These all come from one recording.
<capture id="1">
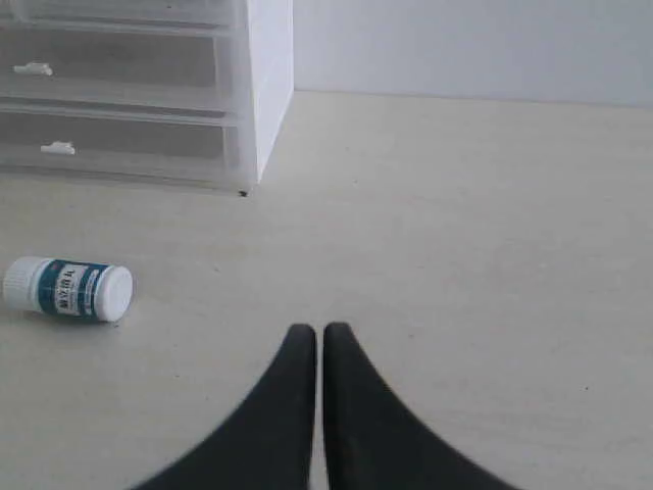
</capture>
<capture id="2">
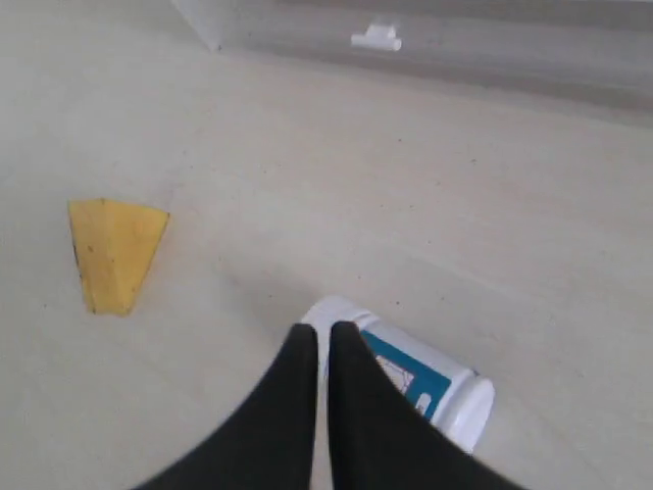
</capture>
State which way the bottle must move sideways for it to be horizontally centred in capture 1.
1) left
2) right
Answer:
2) right
